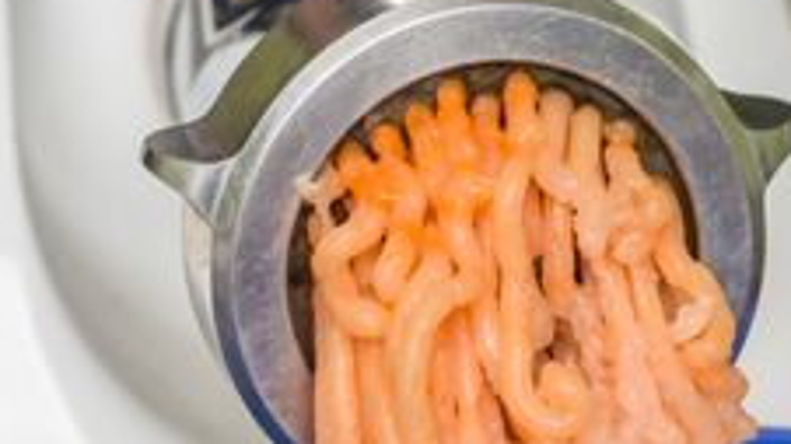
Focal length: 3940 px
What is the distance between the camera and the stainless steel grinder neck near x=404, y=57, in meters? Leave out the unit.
0.571
